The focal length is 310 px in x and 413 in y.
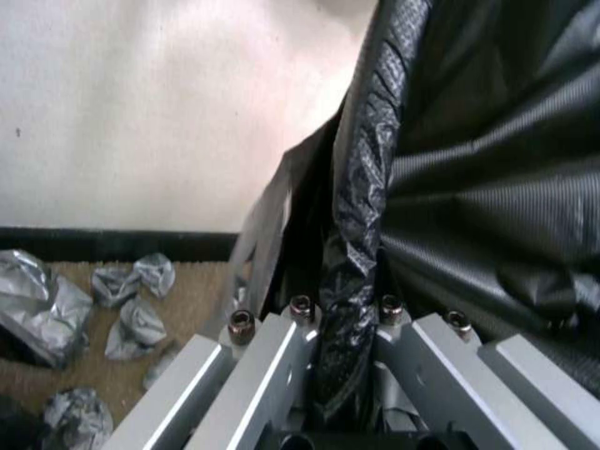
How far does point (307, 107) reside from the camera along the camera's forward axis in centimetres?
39.6

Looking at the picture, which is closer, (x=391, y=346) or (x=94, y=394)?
(x=391, y=346)

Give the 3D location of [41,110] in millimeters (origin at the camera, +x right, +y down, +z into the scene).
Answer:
(-261, -87, 302)

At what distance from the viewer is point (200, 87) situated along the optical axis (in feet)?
1.10

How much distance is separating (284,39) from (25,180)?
0.32 metres

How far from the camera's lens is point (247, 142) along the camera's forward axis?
403 mm

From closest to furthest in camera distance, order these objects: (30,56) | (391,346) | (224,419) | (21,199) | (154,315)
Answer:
(224,419)
(391,346)
(30,56)
(21,199)
(154,315)

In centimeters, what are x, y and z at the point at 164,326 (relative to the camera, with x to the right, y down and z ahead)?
(-20.0, 10.9, 44.1)

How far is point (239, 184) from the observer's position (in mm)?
446

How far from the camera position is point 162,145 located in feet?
1.21

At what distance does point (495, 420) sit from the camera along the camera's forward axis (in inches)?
2.49

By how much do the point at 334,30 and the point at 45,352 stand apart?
16.21 inches

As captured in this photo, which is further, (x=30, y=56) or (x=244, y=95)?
(x=244, y=95)

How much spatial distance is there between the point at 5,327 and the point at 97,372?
108 mm

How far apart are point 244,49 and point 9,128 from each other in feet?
0.80

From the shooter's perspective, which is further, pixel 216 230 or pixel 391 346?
pixel 216 230

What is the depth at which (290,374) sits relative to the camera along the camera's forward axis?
0.290ft

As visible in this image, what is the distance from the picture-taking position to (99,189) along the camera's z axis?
1.248 feet

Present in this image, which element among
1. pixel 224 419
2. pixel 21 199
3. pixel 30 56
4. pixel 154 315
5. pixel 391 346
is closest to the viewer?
pixel 224 419

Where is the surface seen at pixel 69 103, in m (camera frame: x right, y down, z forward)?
(-0.236, -0.093, 0.306)

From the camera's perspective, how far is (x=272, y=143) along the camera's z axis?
1.371 ft

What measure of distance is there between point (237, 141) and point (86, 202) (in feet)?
0.66

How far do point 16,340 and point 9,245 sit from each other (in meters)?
0.13
